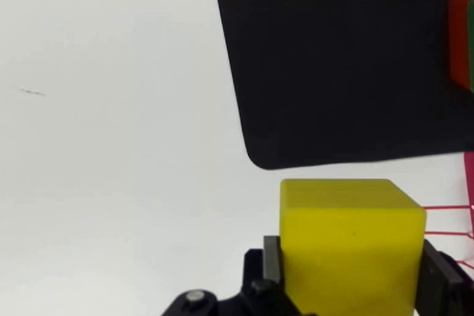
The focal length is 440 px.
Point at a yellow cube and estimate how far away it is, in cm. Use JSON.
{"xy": [354, 255], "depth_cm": 15.6}
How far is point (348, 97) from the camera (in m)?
0.321
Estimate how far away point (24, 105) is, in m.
0.357
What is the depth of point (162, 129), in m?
0.353
